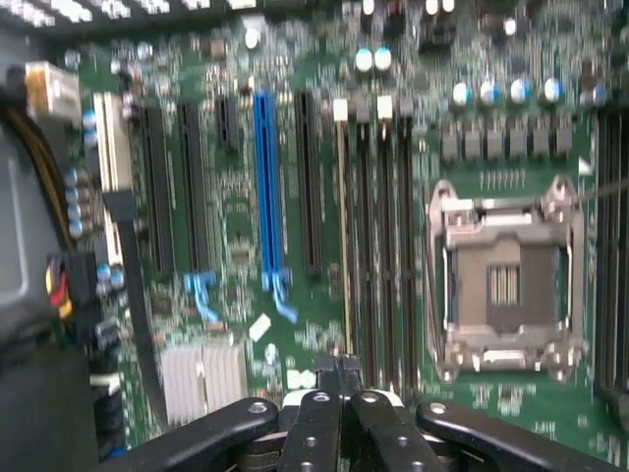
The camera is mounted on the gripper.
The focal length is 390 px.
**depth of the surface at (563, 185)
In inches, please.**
7.3 inches, roughly.

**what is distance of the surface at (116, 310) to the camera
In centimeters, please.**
The surface at (116, 310) sits about 21.9 centimeters away.

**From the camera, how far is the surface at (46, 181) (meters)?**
About 0.203 meters.

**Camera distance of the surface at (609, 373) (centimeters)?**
About 18.9 centimeters from the camera.

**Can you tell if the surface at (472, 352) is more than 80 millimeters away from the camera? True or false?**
True

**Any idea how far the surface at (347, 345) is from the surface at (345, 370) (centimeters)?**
Somewhere around 7.0 centimeters.

